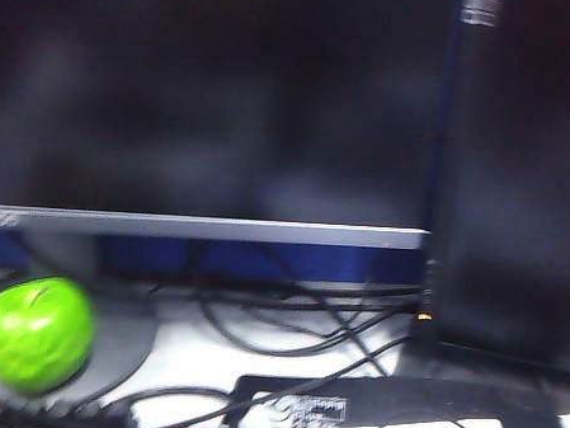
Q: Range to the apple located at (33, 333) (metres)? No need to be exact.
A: 0.41
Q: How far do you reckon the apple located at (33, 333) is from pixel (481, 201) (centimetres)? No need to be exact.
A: 33
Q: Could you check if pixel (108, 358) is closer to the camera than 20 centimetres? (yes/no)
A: No.
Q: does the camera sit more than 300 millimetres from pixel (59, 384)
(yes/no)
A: Yes.
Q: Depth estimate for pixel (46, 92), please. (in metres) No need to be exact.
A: 0.39
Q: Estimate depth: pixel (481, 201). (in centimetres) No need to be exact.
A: 42
